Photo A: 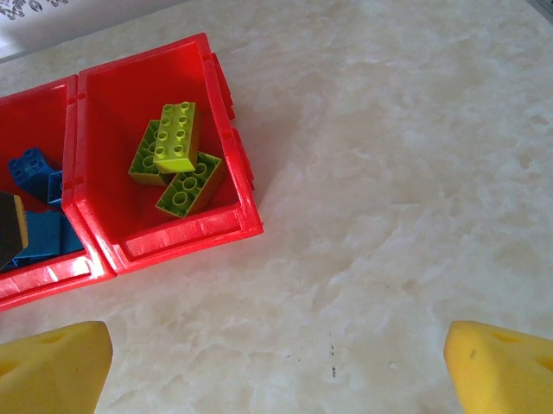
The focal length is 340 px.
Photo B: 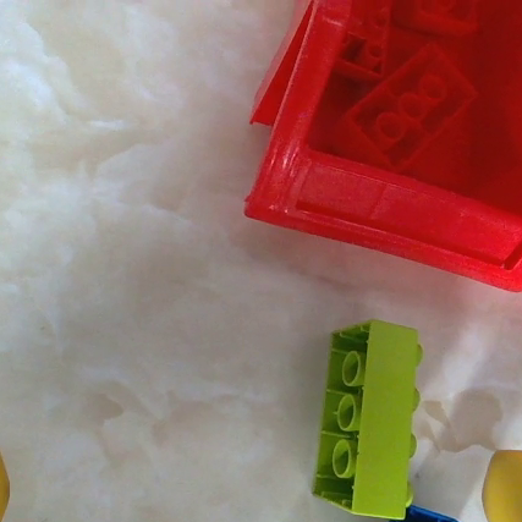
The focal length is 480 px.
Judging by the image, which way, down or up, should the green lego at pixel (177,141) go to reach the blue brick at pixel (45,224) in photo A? down
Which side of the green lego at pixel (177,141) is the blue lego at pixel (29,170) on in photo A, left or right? left
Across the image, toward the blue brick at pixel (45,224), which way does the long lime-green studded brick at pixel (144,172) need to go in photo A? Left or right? left
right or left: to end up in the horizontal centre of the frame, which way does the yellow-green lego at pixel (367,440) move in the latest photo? left
